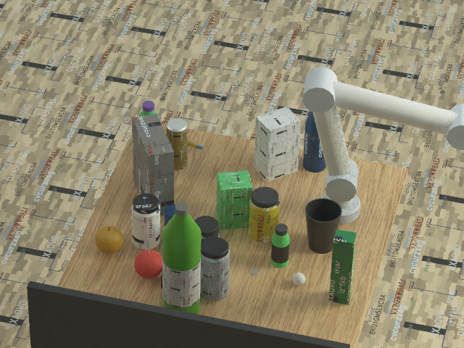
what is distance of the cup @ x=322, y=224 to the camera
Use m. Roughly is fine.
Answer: It's about 4.6 m away.
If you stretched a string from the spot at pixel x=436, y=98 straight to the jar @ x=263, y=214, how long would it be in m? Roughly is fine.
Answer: Around 1.8 m, point to point.
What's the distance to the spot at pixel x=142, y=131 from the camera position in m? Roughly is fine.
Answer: Around 4.7 m.
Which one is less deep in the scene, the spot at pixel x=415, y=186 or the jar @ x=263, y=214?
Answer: The nearer one is the jar @ x=263, y=214.
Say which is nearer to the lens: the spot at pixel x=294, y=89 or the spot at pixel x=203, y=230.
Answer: The spot at pixel x=203, y=230, I think.
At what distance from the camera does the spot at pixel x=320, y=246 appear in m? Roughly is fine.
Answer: The depth is 4.7 m.
